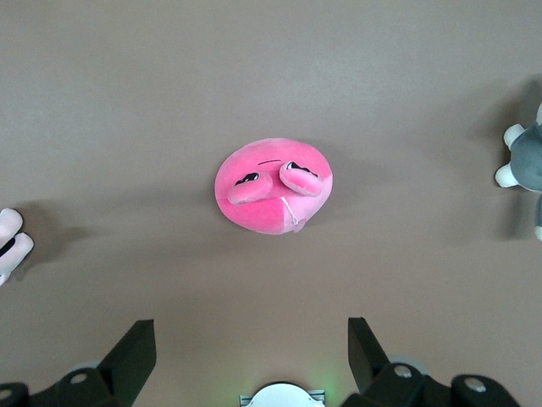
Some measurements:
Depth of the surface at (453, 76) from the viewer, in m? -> 0.566
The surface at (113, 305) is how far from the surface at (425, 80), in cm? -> 73.1
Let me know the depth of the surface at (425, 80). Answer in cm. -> 56.8
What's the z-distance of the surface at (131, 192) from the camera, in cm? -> 61.1
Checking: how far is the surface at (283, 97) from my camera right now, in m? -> 0.575
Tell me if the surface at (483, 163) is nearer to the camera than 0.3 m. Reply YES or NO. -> NO
